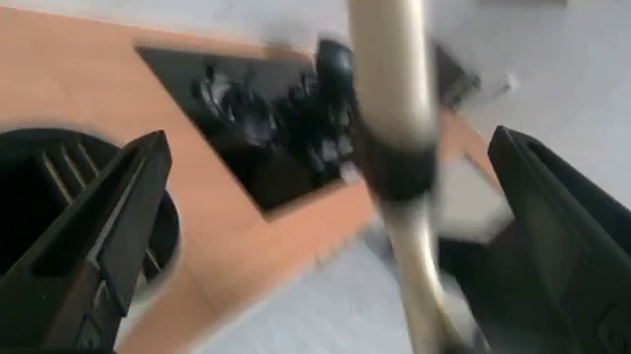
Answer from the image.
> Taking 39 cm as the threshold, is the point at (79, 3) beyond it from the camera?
Yes.
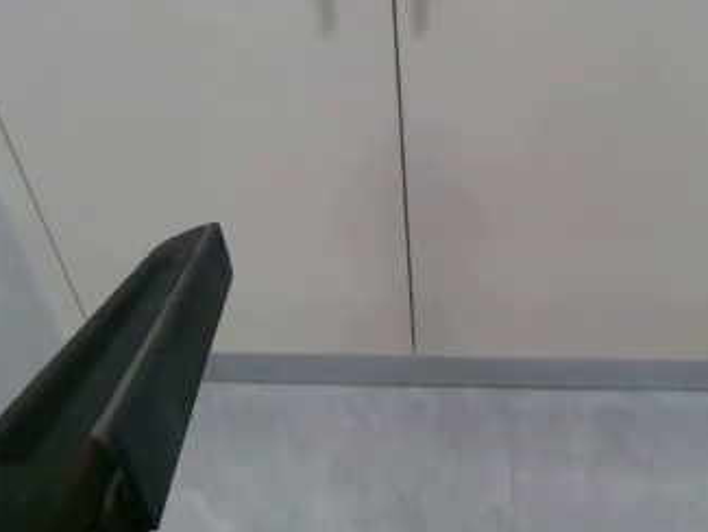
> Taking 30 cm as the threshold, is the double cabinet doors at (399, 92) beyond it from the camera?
Yes.
